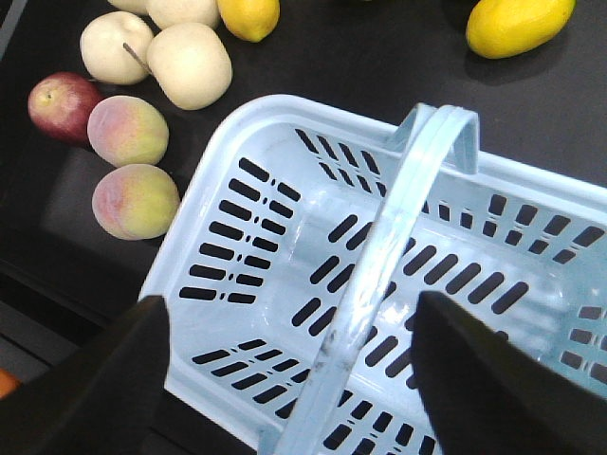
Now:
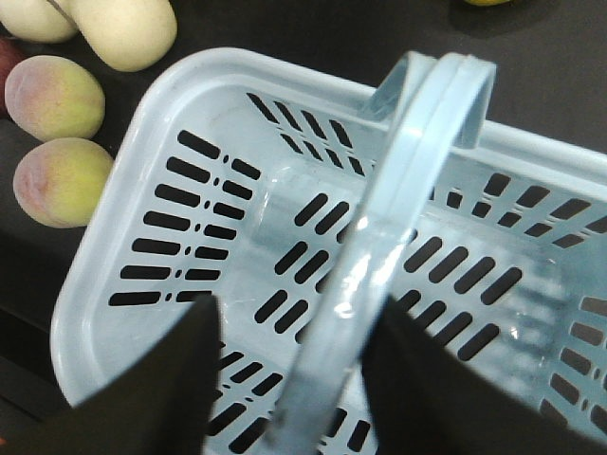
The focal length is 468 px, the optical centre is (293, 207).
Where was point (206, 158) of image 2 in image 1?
[258, 181]
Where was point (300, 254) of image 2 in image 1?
[332, 267]
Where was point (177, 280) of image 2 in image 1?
[230, 282]
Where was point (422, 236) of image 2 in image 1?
[440, 253]
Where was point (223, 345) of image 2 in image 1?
[264, 343]
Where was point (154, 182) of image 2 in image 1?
[218, 198]
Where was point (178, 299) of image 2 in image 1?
[229, 299]
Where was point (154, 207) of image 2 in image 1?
[217, 218]
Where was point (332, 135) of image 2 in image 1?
[363, 163]
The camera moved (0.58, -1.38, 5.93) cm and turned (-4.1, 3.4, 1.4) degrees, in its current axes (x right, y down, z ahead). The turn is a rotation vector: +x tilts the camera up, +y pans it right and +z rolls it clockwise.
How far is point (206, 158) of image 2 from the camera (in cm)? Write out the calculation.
Same point in image 1: (258, 181)
Lens distortion: small
Corrected for the turn = (258, 181) rotated by (4.1, -3.4, -1.4) degrees = (229, 148)
Parallax in x = 229 - 206 = 23 px
Pixels from centre = 229 - 293 = -64 px
Depth = (focal length × move right - pixels from centre × move ahead) / parallax = (468 × 0.58 - (-64) × 5.93) / 23 = (271.44 - (-379.52)) / 23 = 650.96 / 23 = 28.3 cm
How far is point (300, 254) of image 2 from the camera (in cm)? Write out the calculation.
Same point in image 1: (332, 267)
Lens distortion: small
Corrected for the turn = (332, 267) rotated by (4.1, -3.4, -1.4) degrees = (305, 232)
Parallax in y = 232 - 254 = -22 px
Pixels from centre = 232 - 207 = 25 px
Depth = (focal length × move down - pixels from centre × move ahead) / parallax = (468 × (-1.38) - 25 × 5.93) / (-22) = (-645.84 - 148.25) / (-22) = -794.09 / (-22) = 36.1 cm
